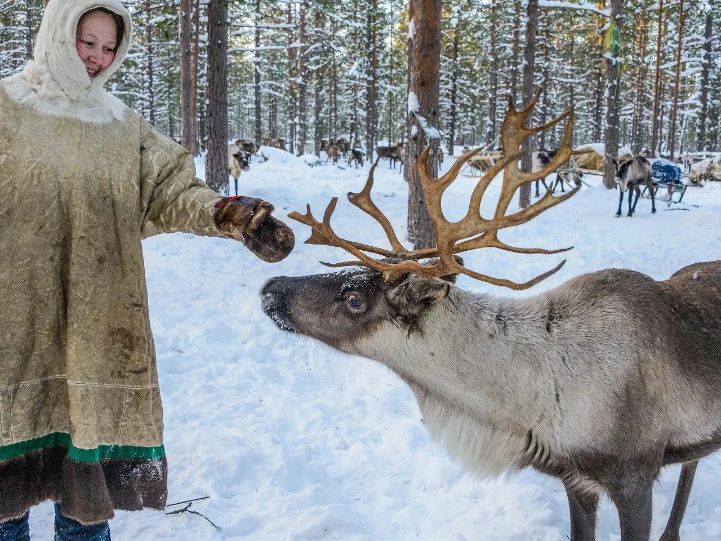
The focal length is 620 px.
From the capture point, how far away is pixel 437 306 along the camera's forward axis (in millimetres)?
2431

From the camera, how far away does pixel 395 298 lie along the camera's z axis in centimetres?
243

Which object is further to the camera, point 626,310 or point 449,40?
point 449,40

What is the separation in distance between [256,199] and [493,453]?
1.34m

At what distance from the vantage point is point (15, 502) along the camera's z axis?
190 centimetres

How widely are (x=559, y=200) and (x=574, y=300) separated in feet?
1.65

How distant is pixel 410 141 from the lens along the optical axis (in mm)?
6743

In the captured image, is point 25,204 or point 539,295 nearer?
point 25,204

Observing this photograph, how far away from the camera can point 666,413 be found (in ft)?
7.67

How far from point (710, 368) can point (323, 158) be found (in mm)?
28887

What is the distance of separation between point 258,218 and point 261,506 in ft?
5.59

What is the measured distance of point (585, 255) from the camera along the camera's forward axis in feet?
27.1

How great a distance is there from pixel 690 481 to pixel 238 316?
404 centimetres

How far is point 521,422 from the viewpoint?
2345 mm

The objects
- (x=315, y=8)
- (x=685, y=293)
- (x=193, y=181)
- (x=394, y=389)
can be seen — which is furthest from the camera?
(x=315, y=8)

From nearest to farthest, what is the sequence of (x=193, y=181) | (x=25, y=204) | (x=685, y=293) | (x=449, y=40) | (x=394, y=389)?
(x=25, y=204)
(x=193, y=181)
(x=685, y=293)
(x=394, y=389)
(x=449, y=40)

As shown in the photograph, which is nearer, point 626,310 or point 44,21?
point 44,21

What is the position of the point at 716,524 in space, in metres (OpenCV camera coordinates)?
(1.85, 1.32, 3.14)

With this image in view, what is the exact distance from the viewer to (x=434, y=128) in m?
6.62

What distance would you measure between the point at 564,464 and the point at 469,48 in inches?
1087

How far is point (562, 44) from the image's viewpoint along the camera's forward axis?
107 feet

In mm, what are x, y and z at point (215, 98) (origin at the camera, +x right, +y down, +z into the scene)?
(-2045, -2433, 8949)

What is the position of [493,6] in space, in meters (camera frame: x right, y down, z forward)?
(4.16, -8.24, 19.27)
